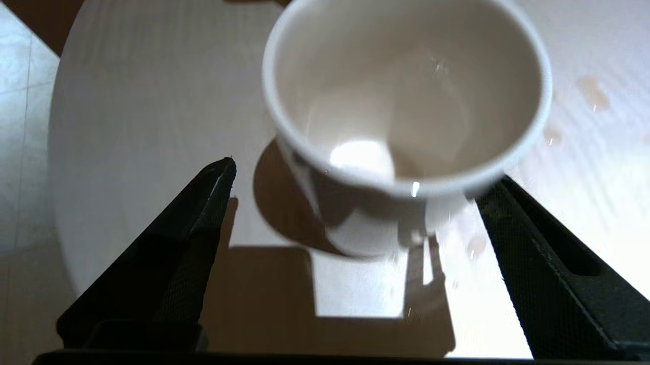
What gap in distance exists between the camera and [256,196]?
0.660 ft

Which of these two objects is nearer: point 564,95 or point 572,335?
point 572,335

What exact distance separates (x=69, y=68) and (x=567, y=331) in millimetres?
322

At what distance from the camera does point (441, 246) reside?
187mm

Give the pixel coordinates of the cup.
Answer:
(407, 96)

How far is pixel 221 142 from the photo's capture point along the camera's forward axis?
0.711 ft

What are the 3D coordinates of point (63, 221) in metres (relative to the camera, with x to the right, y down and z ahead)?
(-0.156, 0.020, 0.195)

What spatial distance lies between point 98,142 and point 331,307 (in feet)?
0.610

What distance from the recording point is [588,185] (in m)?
0.202

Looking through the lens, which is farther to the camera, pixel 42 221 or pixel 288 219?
pixel 42 221

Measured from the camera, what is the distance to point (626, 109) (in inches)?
8.89

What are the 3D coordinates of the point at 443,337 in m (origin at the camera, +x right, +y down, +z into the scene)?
(0.060, 0.077, 0.168)

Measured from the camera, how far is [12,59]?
1192 mm

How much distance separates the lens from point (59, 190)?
203 millimetres

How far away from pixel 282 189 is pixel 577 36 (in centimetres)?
25.7

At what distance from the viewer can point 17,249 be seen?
941 millimetres

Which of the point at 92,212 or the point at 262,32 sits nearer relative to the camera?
the point at 92,212

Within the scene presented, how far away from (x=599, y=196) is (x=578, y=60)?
0.366ft
